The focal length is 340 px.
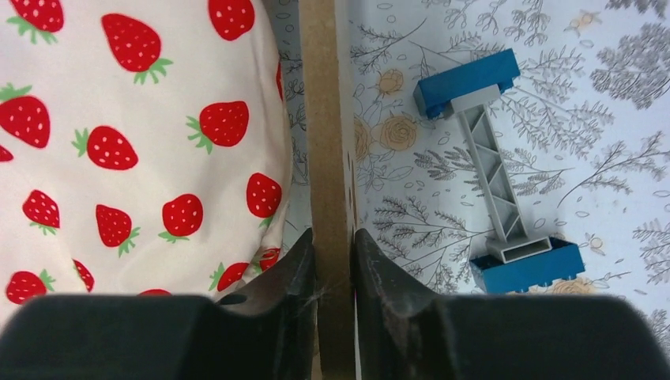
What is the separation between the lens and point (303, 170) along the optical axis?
26.8cm

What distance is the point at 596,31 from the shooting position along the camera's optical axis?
24.5 centimetres

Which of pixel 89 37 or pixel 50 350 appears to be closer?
pixel 50 350

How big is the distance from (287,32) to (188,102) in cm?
18.2

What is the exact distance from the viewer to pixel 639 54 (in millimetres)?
242

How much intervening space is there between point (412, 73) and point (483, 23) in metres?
0.06

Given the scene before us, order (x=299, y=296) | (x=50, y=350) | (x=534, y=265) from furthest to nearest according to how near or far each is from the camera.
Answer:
1. (x=534, y=265)
2. (x=299, y=296)
3. (x=50, y=350)

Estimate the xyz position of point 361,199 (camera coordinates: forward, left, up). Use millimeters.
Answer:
(264, -18, -4)

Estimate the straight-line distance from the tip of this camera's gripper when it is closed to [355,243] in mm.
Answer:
25

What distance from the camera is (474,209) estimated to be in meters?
0.26

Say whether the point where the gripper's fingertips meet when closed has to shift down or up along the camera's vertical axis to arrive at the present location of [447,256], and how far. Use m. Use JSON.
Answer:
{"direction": "down", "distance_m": 0.029}

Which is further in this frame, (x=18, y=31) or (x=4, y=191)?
(x=4, y=191)

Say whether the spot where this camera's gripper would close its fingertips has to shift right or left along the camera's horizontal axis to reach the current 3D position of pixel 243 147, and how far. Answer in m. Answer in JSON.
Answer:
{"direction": "left", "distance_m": 0.033}

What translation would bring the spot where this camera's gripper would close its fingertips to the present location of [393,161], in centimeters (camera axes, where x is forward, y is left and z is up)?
(11.2, -4.3, 4.3)

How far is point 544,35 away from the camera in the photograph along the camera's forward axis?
24.8cm

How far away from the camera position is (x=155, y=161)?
114 millimetres

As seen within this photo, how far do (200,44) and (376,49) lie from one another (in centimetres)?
17.8

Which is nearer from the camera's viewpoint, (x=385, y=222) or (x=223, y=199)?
(x=223, y=199)

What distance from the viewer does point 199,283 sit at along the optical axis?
0.13m

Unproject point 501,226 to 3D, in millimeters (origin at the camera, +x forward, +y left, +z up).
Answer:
(234, -112, -22)

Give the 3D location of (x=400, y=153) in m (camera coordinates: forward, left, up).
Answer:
(0.260, -0.048, 0.030)

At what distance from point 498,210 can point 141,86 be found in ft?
0.74

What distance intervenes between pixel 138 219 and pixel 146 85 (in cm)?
4.7

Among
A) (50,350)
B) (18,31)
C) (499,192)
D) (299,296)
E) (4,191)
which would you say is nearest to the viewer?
(50,350)

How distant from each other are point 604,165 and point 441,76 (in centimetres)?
13.9

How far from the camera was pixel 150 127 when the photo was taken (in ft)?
0.36

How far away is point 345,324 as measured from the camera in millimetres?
114
